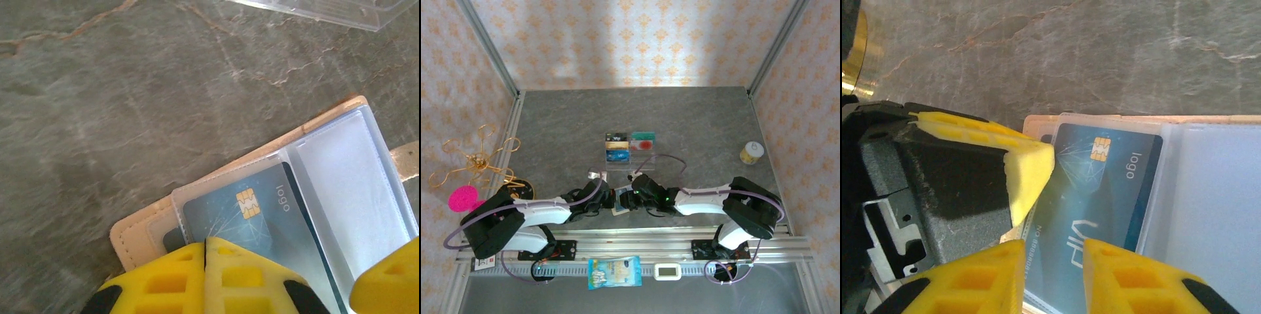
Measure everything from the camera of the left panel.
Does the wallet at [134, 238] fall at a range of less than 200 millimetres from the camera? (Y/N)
Y
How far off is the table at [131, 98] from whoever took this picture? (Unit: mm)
97
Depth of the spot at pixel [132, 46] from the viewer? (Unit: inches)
3.9
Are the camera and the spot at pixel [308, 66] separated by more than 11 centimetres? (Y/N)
Y
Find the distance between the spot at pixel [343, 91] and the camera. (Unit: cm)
15.5
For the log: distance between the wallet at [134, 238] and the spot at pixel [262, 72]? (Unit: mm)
96
